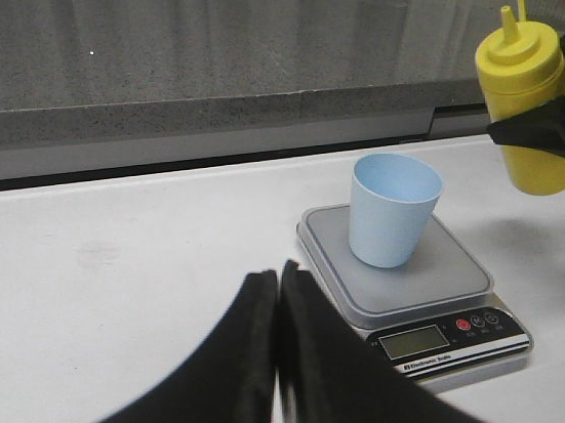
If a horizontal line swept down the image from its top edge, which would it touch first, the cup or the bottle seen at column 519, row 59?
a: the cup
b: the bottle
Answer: b
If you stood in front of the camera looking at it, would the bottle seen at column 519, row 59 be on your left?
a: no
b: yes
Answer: b
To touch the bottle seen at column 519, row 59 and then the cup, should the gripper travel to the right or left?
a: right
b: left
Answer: b
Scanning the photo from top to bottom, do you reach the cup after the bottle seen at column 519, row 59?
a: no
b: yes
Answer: b
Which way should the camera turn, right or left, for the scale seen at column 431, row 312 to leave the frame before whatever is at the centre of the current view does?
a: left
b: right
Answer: a
